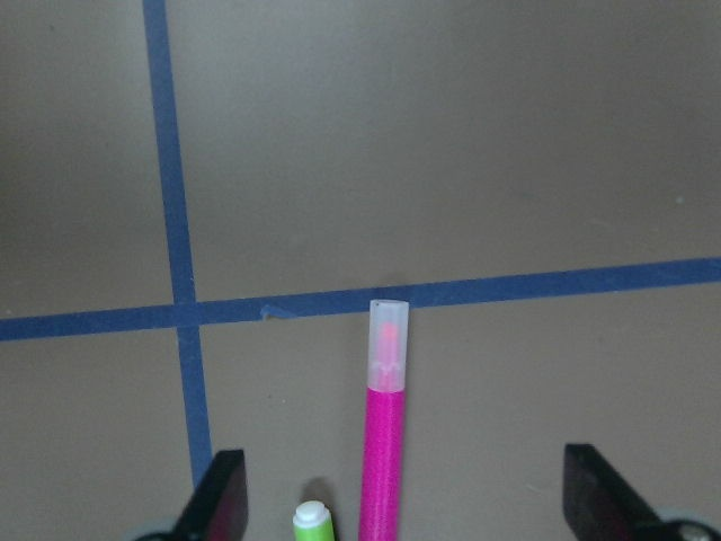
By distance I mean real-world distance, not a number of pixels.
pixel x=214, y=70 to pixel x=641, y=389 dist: 22.2 centimetres.
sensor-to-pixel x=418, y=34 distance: 21.7 centimetres.
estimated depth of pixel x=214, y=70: 22.6 centimetres.
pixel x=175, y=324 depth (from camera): 23.0 centimetres.
